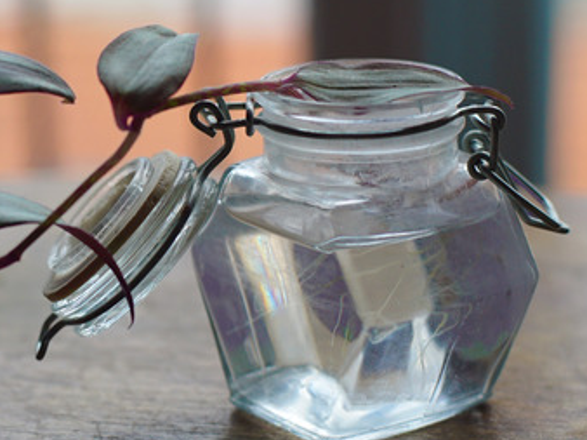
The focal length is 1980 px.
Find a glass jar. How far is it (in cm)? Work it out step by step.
Pixel: (334, 254)
Endpoints: (52, 260), (563, 228)
Span in the image = sqrt((563 - 52)^2 + (260 - 228)^2) = 512 px
Physical span ≈ 11.6 cm
Distance from the camera = focal length * physical span / span in the image = 1980 * 11.6 / 512 = 44.9 cm
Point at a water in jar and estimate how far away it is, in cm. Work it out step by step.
Pixel: (362, 322)
Endpoints: (216, 333), (525, 308)
Span in the image = sqrt((525 - 216)^2 + (333 - 308)^2) = 310 px
Physical span ≈ 7.1 cm
Distance from the camera = focal length * physical span / span in the image = 1980 * 7.1 / 310 = 45.3 cm
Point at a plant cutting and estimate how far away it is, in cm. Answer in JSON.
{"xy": [155, 188], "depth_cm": 44.1}
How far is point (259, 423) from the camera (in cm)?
47.2
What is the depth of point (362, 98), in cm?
42.8
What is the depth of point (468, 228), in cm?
45.0
